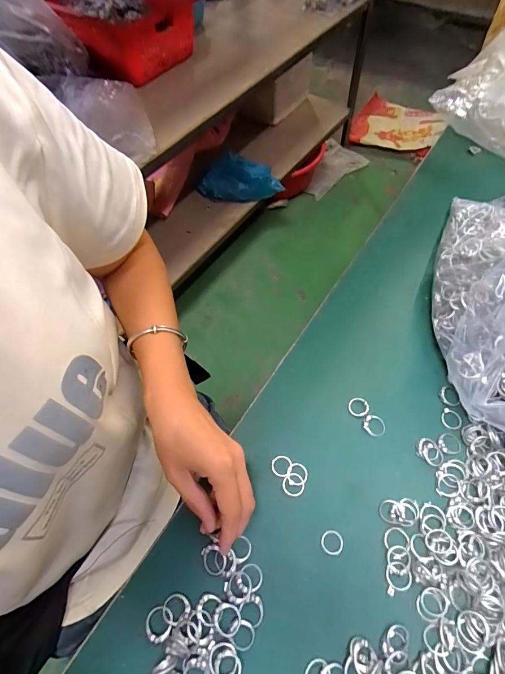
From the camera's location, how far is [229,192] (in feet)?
4.01

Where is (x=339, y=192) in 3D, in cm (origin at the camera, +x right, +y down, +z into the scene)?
(37.0, -61.6, 149.0)

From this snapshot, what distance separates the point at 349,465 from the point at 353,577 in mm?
90

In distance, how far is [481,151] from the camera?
0.55 metres

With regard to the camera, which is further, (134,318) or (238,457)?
(134,318)

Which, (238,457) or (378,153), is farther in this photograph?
(378,153)

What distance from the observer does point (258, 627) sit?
27.9 centimetres

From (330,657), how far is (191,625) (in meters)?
0.11

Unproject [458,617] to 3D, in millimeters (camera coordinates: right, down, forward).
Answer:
(165, 223, 278)

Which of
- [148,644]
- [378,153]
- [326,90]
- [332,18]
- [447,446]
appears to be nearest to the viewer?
[148,644]

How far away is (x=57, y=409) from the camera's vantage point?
0.684ft

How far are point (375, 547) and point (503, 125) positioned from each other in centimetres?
60.5

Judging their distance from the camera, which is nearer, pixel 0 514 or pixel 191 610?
pixel 0 514

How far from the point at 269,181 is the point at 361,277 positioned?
34.44 inches

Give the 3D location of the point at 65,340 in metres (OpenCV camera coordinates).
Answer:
(-0.115, 0.002, 0.215)

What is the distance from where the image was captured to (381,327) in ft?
1.36

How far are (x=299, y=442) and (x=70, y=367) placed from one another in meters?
0.23

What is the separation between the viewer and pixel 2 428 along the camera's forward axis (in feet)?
0.62

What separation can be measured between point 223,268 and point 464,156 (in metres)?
0.92

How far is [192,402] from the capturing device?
306mm

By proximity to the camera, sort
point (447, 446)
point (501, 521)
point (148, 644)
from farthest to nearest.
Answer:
1. point (447, 446)
2. point (501, 521)
3. point (148, 644)

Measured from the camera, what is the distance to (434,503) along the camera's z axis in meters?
0.32

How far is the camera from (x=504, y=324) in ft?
1.07
